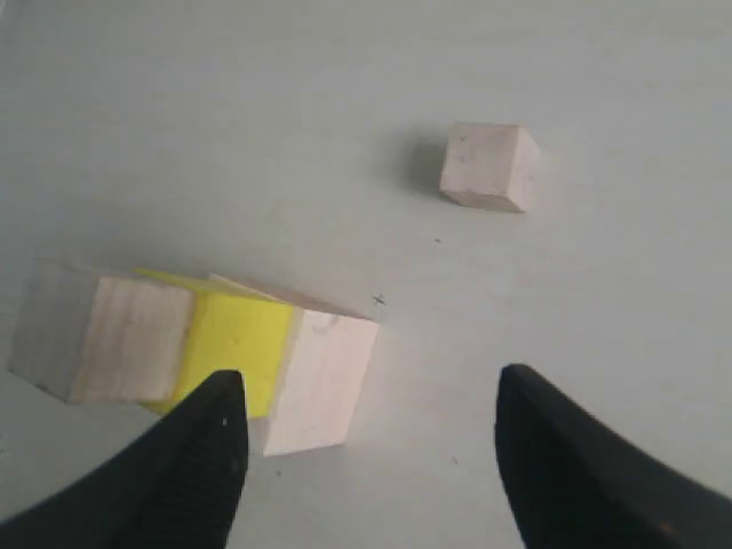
* **the smallest cube at (491, 167) z-depth:** 30.0 centimetres.
* **point (559, 133) range from camera:** 32.3 centimetres.
* **the tower at (196, 343) depth:** 25.8 centimetres.
* **point (23, 263) distance from lens:** 58.8 centimetres.
* **point (296, 415) z distance from camera:** 31.6 centimetres.
